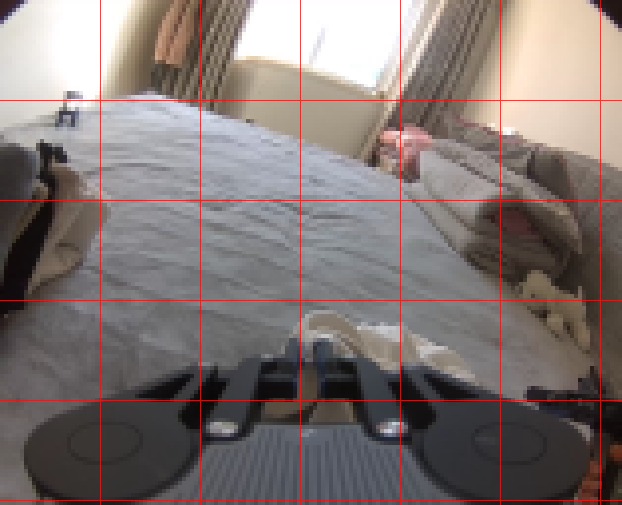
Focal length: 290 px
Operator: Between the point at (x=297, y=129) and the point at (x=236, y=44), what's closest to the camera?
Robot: The point at (x=236, y=44)
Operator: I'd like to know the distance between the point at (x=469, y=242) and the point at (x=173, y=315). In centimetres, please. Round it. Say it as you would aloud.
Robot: Seventy-eight centimetres
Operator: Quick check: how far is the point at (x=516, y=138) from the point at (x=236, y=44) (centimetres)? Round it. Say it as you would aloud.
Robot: Two hundred twelve centimetres
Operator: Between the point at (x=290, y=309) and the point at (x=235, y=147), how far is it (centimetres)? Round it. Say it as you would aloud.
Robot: Seventy-one centimetres
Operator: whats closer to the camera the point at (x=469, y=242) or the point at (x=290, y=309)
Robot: The point at (x=290, y=309)
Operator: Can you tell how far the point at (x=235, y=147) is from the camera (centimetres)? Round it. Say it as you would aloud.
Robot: Eighty-four centimetres
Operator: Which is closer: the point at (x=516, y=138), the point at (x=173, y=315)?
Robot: The point at (x=173, y=315)
